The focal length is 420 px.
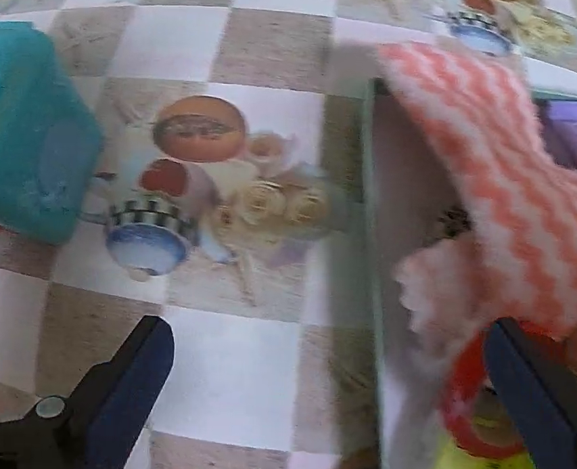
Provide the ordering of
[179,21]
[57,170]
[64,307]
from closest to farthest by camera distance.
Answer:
[57,170] < [64,307] < [179,21]

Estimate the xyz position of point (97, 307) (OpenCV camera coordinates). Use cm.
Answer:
(-9.5, 3.7, 19.0)

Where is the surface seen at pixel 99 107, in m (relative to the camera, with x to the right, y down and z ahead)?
(-0.113, -0.072, 0.218)

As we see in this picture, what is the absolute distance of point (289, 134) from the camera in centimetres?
21.4

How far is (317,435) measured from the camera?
17.7cm

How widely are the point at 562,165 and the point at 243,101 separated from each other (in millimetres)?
178

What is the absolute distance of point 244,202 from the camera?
0.670ft

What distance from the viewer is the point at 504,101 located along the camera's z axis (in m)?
0.179

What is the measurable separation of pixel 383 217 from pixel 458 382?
8.2cm

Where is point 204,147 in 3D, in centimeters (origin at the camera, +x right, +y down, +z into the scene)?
(-4.4, -4.5, 21.2)

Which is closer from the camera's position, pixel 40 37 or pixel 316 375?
pixel 40 37

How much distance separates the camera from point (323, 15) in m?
0.235

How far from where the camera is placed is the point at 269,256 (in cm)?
19.8

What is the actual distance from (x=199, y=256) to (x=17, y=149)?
99mm

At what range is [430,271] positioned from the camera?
0.156 meters

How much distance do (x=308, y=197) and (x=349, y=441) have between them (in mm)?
120

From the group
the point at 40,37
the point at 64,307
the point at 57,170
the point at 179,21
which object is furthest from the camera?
the point at 179,21

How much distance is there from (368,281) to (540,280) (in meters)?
0.082

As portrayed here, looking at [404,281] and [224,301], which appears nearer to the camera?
[404,281]

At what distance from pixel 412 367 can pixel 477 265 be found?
2.48 inches

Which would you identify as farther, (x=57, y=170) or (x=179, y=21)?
(x=179, y=21)

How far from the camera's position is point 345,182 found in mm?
207

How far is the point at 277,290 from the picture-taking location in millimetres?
194
